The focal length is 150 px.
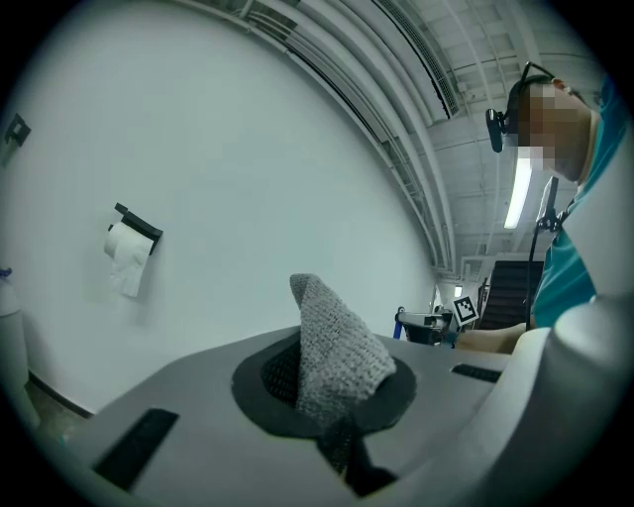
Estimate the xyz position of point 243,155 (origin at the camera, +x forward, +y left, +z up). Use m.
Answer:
(0.564, 0.329, 0.431)

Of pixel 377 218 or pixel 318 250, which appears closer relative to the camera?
pixel 318 250

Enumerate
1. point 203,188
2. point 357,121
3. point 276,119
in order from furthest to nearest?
1. point 357,121
2. point 276,119
3. point 203,188

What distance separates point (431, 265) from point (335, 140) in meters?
3.071

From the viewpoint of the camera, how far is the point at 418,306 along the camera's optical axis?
2.210m

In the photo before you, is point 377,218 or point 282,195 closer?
point 282,195

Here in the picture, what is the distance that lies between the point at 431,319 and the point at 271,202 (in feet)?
2.369

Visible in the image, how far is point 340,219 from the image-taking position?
966mm

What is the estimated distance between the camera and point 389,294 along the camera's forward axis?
1.438m

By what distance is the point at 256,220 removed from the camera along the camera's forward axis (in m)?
0.616

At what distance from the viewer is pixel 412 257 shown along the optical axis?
1862mm

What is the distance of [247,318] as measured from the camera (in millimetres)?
579

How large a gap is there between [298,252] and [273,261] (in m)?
0.145

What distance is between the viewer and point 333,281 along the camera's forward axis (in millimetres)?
917

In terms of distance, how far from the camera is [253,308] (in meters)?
0.598

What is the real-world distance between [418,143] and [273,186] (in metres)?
1.669

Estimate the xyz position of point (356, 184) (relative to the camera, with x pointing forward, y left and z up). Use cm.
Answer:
(108.5, -30.8, 52.2)
